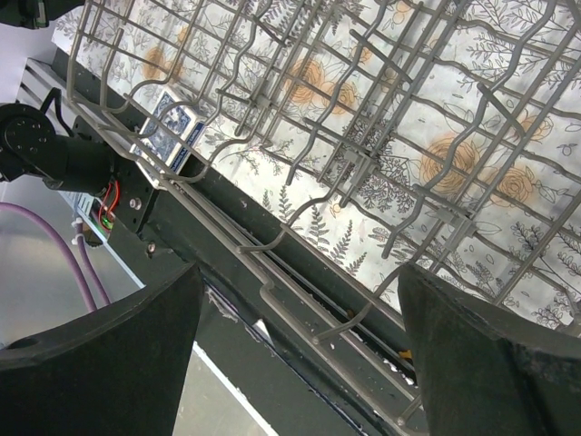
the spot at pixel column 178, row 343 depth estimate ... 5 in
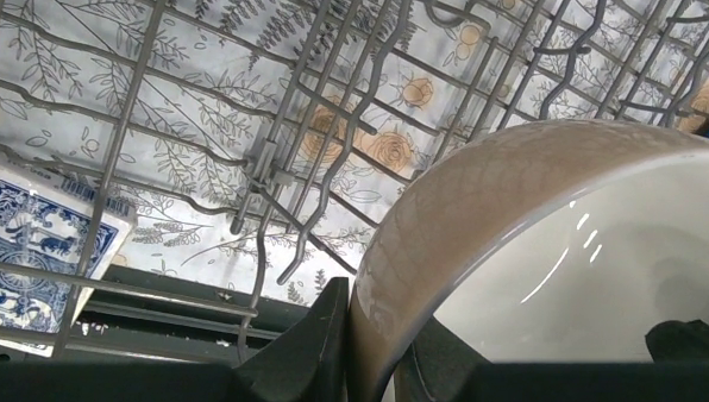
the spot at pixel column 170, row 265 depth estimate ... 12 in
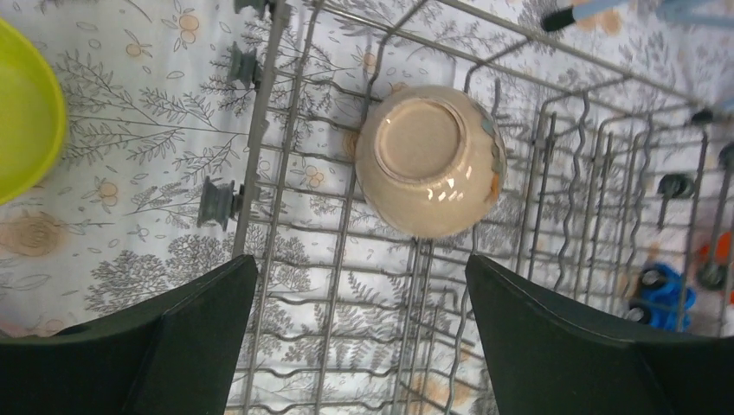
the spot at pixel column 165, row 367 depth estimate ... 3 in
